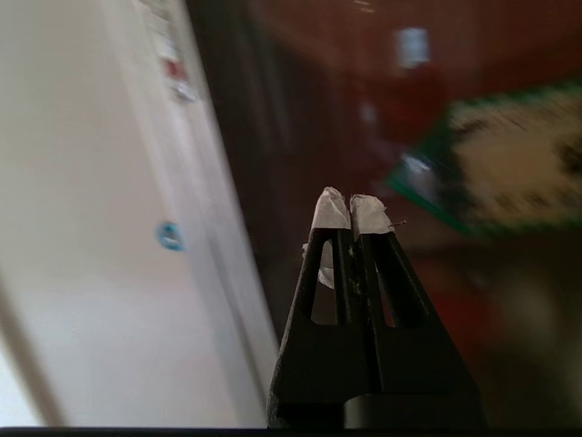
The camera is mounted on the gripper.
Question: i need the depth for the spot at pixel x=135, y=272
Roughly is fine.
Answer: That's 0.74 meters.

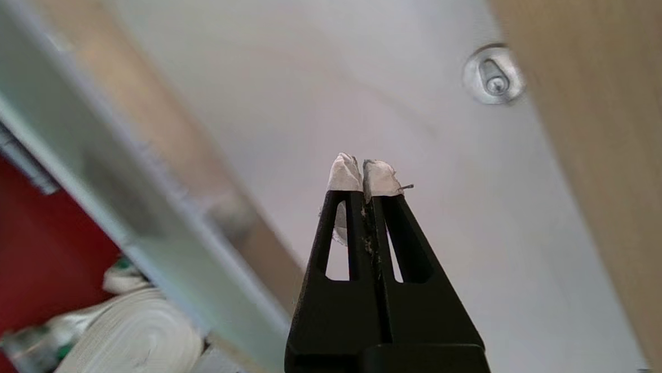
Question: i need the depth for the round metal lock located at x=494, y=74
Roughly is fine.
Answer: That's 0.33 meters.

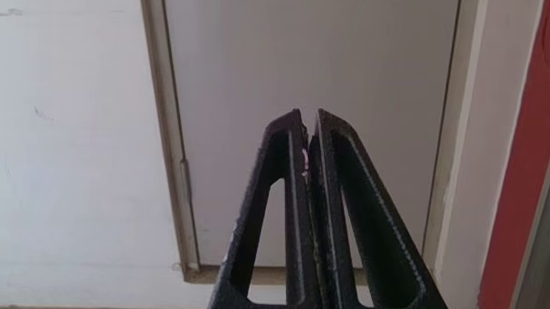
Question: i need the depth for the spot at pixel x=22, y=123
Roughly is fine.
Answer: That's 1.16 meters.

